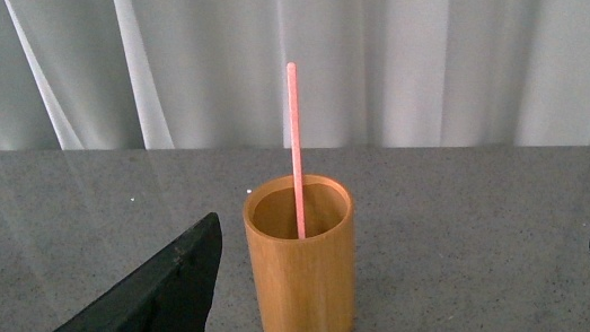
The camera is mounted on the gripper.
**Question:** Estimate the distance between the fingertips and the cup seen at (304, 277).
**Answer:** The fingertips are 24.4 centimeters from the cup seen at (304, 277).

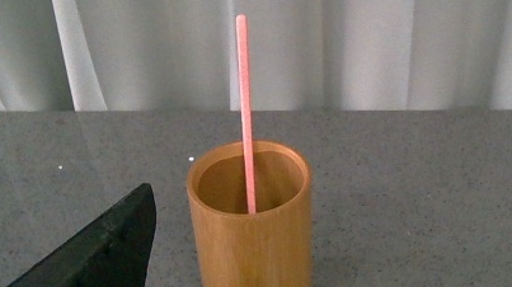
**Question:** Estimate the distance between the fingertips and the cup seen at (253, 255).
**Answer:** The fingertips are 24.2 centimeters from the cup seen at (253, 255).

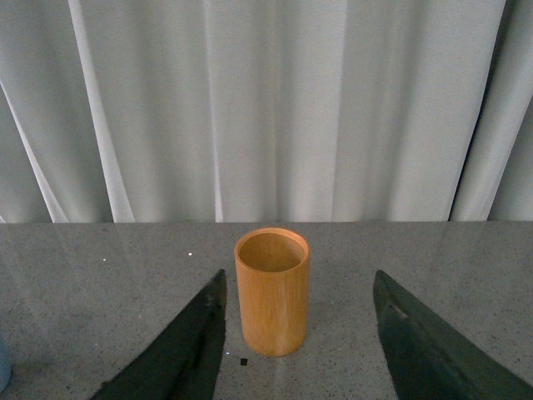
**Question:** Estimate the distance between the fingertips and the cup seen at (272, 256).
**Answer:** The fingertips are 31.3 centimeters from the cup seen at (272, 256).

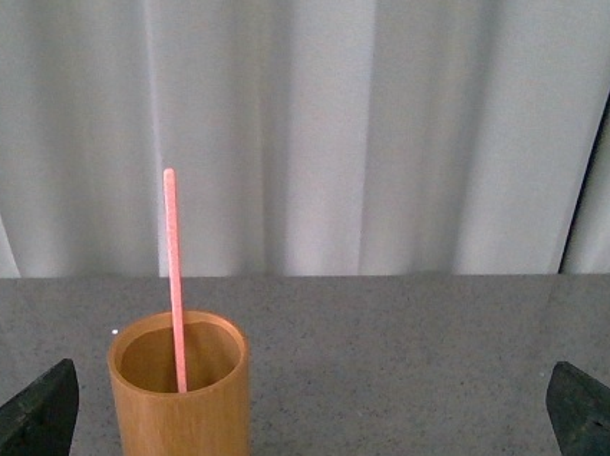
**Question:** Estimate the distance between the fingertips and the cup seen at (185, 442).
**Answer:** The fingertips are 24.4 centimeters from the cup seen at (185, 442).

